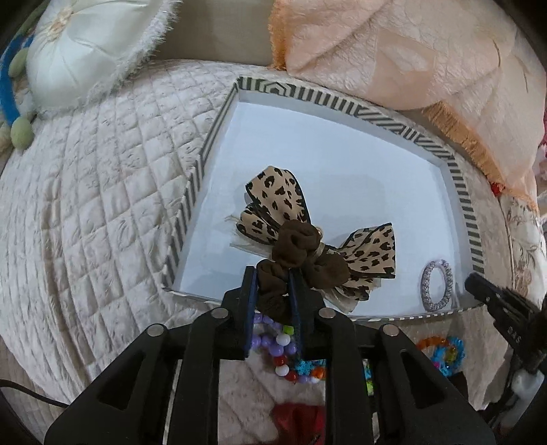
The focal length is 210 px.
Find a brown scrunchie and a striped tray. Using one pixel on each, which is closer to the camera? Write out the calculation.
Brown scrunchie: pixel (299, 238), depth ≈ 12.7 cm
Striped tray: pixel (327, 105), depth ≈ 21.8 cm
Depths: 12.7 < 21.8
Closer to the camera: brown scrunchie
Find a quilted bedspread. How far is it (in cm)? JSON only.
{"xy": [90, 201], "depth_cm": 15.5}
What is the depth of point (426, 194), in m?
0.221
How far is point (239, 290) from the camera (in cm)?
9.6
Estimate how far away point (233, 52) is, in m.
0.293
